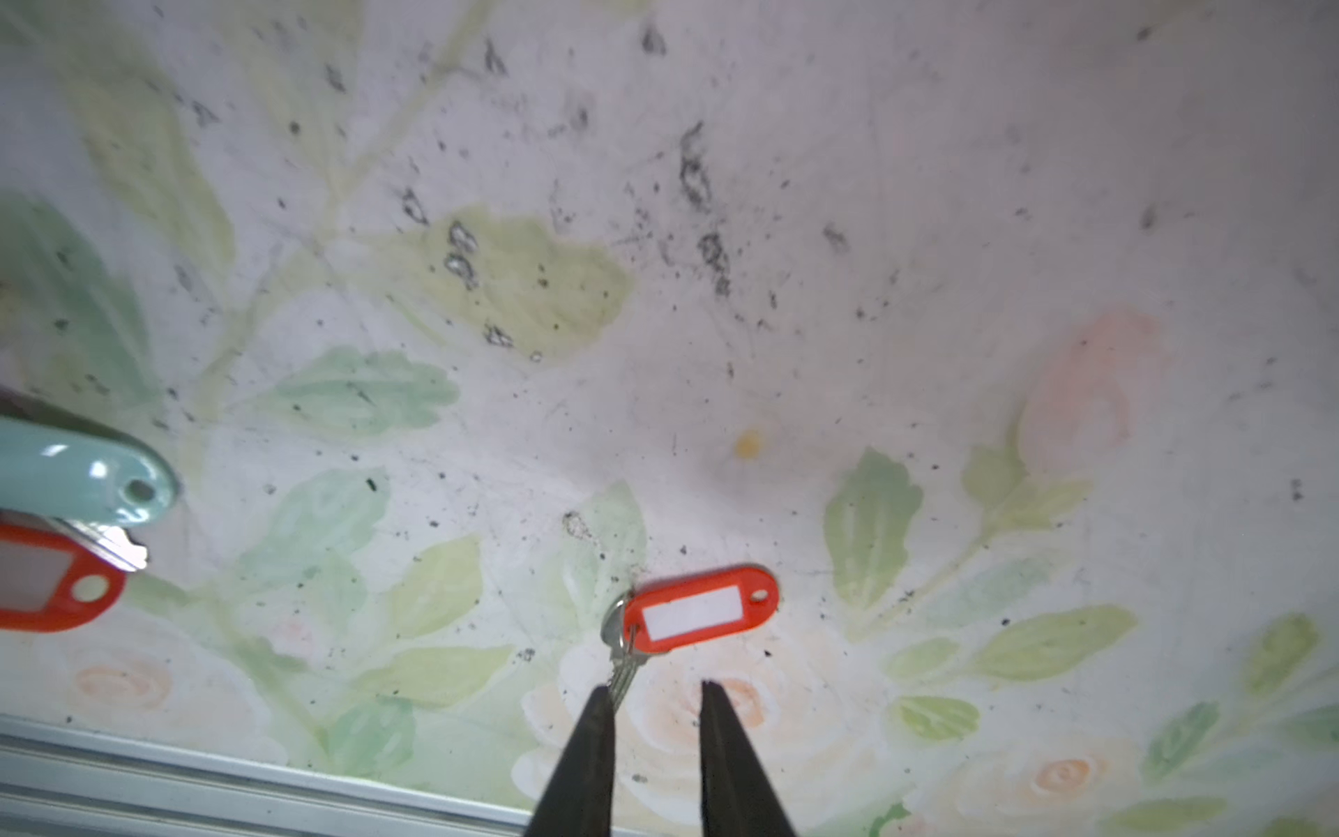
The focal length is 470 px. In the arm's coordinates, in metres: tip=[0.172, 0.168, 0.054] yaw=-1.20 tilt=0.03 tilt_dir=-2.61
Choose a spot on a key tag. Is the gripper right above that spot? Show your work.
Key tag: pixel (708, 605)
Spot straight below the gripper: (649, 547)
Offset right in the picture: about 0.018 m
Offset up in the picture: about -0.020 m
Picture right, in the arm's axes = (cos(yaw), sin(yaw)) = (cos(-1.20), sin(-1.20)) = (0.362, -0.932)
Picture up, in the arm's axes = (-sin(yaw), cos(yaw)) = (0.932, 0.362)
Move = offset right * picture right + offset up * picture up = 0.018 * (0.362, -0.932) + (-0.020) * (0.932, 0.362) = (-0.012, -0.024) m
New position = tip + move = (0.172, 0.168) + (-0.012, -0.024) = (0.160, 0.144) m
Distance to move = sqrt((-0.012)^2 + (-0.024)^2) = 0.027 m
Lined up (within 0.02 m)? 0.027 >= 0.02, so no
